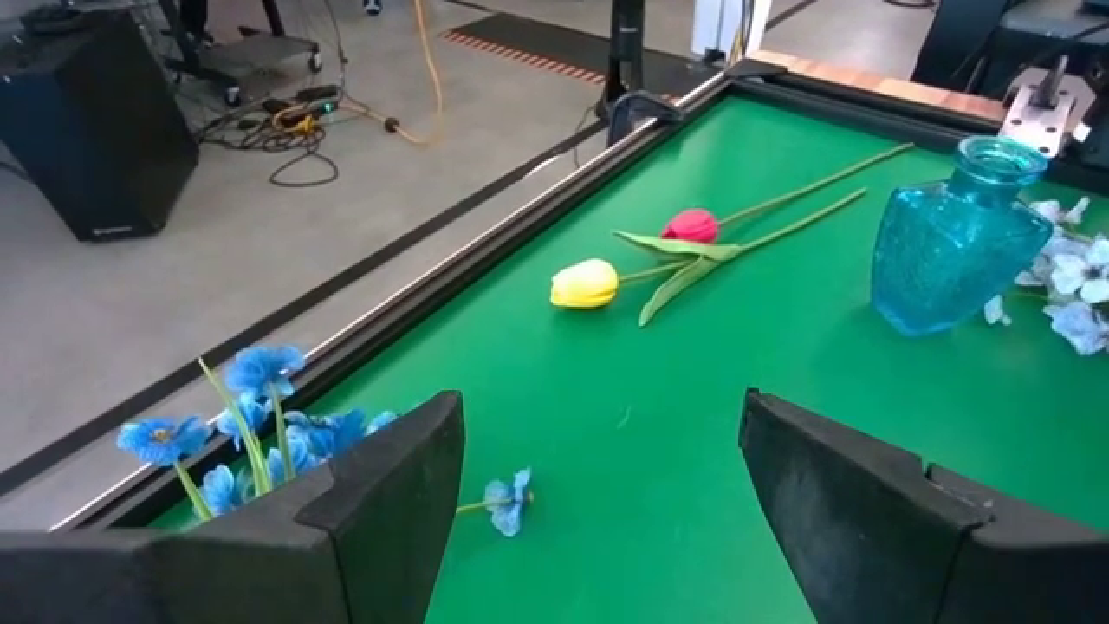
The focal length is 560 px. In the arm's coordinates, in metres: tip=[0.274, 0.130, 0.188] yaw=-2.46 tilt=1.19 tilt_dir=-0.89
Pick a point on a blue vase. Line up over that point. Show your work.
Blue vase: at (964, 234)
Where the gripper would land: below the image
Error right in the image ≈ 0.224 m
Error up in the image ≈ 0.207 m
Image right, in the arm's axes = (cos(yaw), sin(yaw)) = (cos(-2.46), sin(-2.46)) = (-0.777, -0.630)
Image up, in the arm's axes = (-sin(yaw), cos(yaw)) = (0.630, -0.777)
Move = error right × image right + error up × image up = 0.224 × (-0.777, -0.630) + 0.207 × (0.630, -0.777) = (-0.044, -0.302) m
Goal = tip + move = (0.274, 0.130) + (-0.044, -0.302) = (0.230, -0.172) m
Distance to move = √((-0.044)² + (-0.302)²) = 0.305 m
Lined up already (within 0.02 m)? 0.305 ≥ 0.02, so no
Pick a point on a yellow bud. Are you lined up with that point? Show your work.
Yellow bud: at (586, 283)
Where the gripper would land: below the image
Error right in the image ≈ 0.007 m
Error up in the image ≈ 0.242 m
Image right, in the arm's axes = (cos(yaw), sin(yaw)) = (cos(-2.46), sin(-2.46)) = (-0.777, -0.630)
Image up, in the arm's axes = (-sin(yaw), cos(yaw)) = (0.630, -0.777)
Move = error right × image right + error up × image up = 0.007 × (-0.777, -0.630) + 0.242 × (0.630, -0.777) = (0.147, -0.192) m
Goal = tip + move = (0.274, 0.130) + (0.147, -0.192) = (0.421, -0.062) m
Distance to move = √(0.147² + (-0.192)²) = 0.242 m
Lined up (within 0.02 m)? 0.242 ≥ 0.02, so no
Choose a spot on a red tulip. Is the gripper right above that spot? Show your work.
Red tulip: at (695, 226)
Where the gripper would land: below the image
Error right in the image ≈ 0.096 m
Error up in the image ≈ 0.314 m
Image right, in the arm's axes = (cos(yaw), sin(yaw)) = (cos(-2.46), sin(-2.46)) = (-0.777, -0.630)
Image up, in the arm's axes = (-sin(yaw), cos(yaw)) = (0.630, -0.777)
Move = error right × image right + error up × image up = 0.096 × (-0.777, -0.630) + 0.314 × (0.630, -0.777) = (0.123, -0.304) m
Goal = tip + move = (0.274, 0.130) + (0.123, -0.304) = (0.397, -0.174) m
Distance to move = √(0.123² + (-0.304)²) = 0.328 m
Lined up (within 0.02 m)? 0.328 ≥ 0.02, so no
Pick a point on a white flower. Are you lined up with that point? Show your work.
White flower: at (1080, 271)
Where the gripper would land: below the image
Error right in the image ≈ 0.333 m
Error up in the image ≈ 0.228 m
Image right, in the arm's axes = (cos(yaw), sin(yaw)) = (cos(-2.46), sin(-2.46)) = (-0.777, -0.630)
Image up, in the arm's axes = (-sin(yaw), cos(yaw)) = (0.630, -0.777)
Move = error right × image right + error up × image up = 0.333 × (-0.777, -0.630) + 0.228 × (0.630, -0.777) = (-0.115, -0.387) m
Goal = tip + move = (0.274, 0.130) + (-0.115, -0.387) = (0.159, -0.257) m
Distance to move = √((-0.115)² + (-0.387)²) = 0.404 m
Lined up (within 0.02 m)? 0.404 ≥ 0.02, so no
